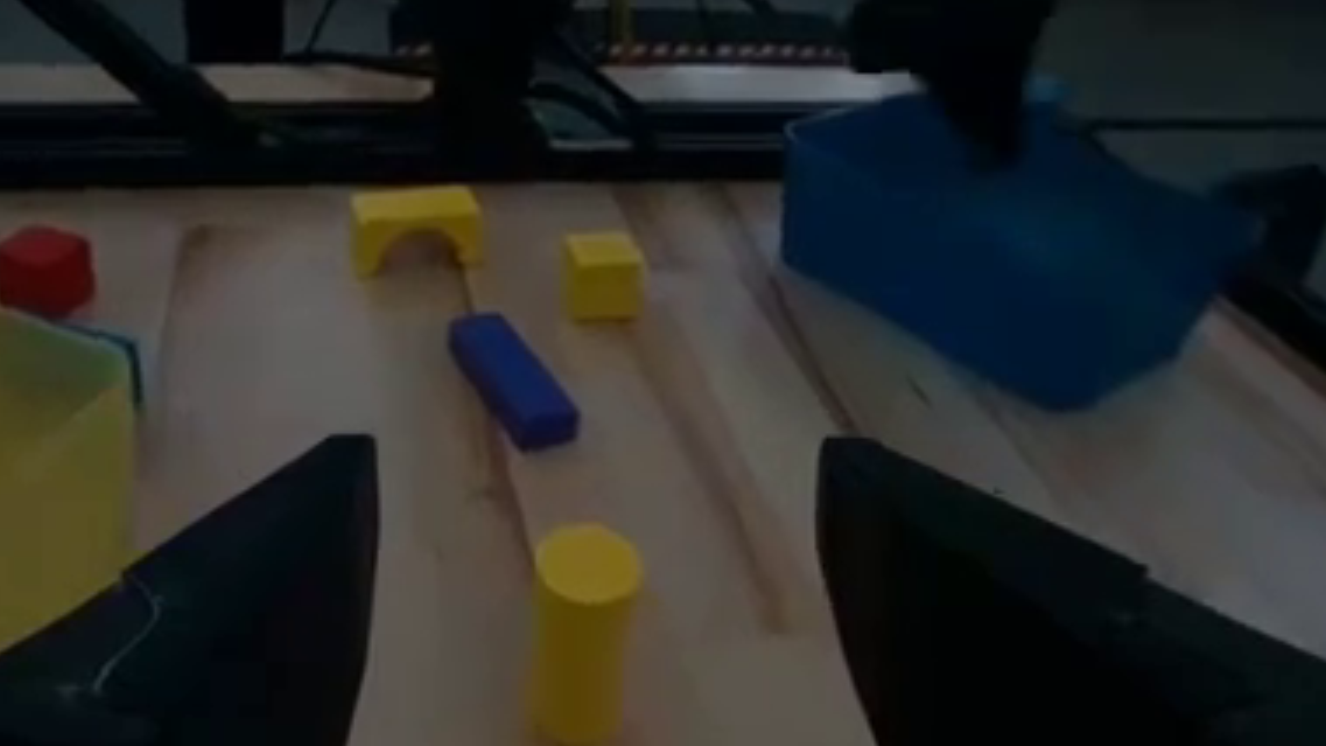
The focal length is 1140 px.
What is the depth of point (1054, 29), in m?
3.697
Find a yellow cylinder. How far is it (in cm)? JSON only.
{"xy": [586, 628], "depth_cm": 30.2}
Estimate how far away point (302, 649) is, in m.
0.078
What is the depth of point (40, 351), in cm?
37.5
